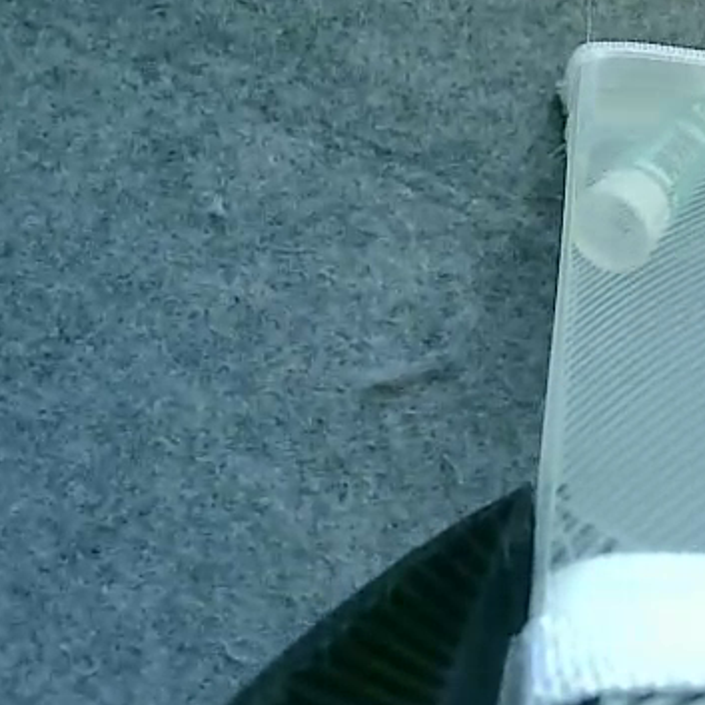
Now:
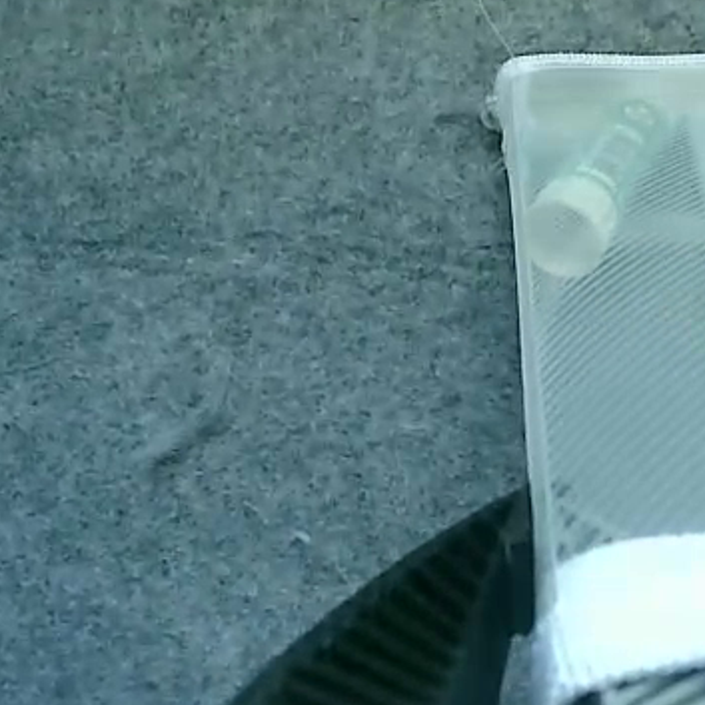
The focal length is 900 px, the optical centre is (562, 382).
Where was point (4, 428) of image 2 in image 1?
[235, 299]
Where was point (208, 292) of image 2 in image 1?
[482, 239]
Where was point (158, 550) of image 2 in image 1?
[344, 472]
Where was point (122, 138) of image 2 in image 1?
[452, 58]
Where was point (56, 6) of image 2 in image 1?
out of view
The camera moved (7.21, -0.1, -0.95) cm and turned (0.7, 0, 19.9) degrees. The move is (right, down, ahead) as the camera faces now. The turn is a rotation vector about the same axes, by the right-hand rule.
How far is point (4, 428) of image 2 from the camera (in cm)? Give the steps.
Same point in image 1: (235, 299)
Lens distortion: small
Corrected for the turn = (235, 299) rotated by (-0.7, 0, -19.9) degrees = (228, 426)
Disparity in x = 228 - 4 = 224 px
Pixels from centre = 228 - 562 = -334 px
Depth = (focal length * move right - pixels from centre * move ahead) / disparity = (900 * 7.21 - (-334) * (-0.95)) / 224 = (6489 - 317.3) / 224 = 6171.7 / 224 = 27.6 cm
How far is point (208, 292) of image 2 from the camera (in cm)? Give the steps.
Same point in image 1: (482, 239)
Lens distortion: small
Corrected for the turn = (482, 239) rotated by (-0.7, 0, -19.9) degrees = (440, 286)
Disparity in x = 440 - 208 = 232 px
Pixels from centre = 440 - 562 = -122 px
Depth = (focal length * move right - pixels from centre * move ahead) / disparity = (900 * 7.21 - (-122) * (-0.95)) / 232 = (6489 - 115.9) / 232 = 6373.1 / 232 = 27.5 cm
